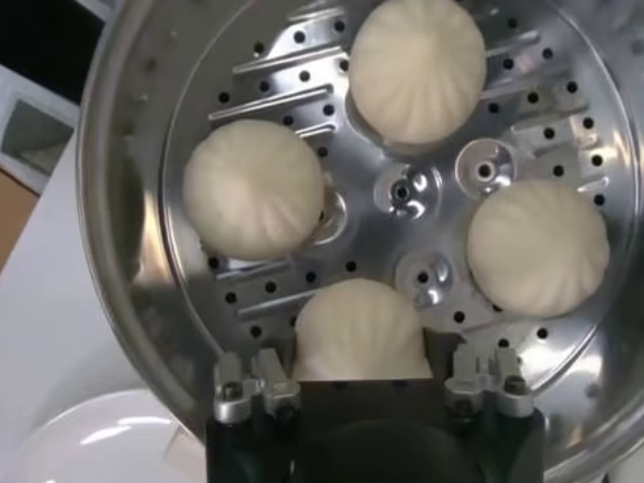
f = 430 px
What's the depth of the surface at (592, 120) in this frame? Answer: 0.246 metres.
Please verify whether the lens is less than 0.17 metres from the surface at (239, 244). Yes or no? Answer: No.
